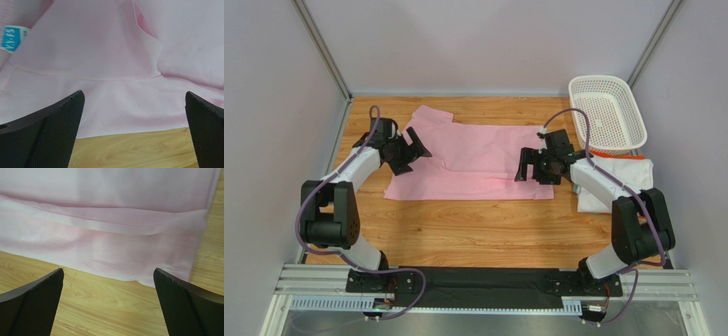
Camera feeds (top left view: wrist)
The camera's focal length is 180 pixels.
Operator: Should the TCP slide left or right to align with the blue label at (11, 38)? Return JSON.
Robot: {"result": "left"}
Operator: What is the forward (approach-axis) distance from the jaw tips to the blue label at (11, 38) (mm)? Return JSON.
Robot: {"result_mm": 40}
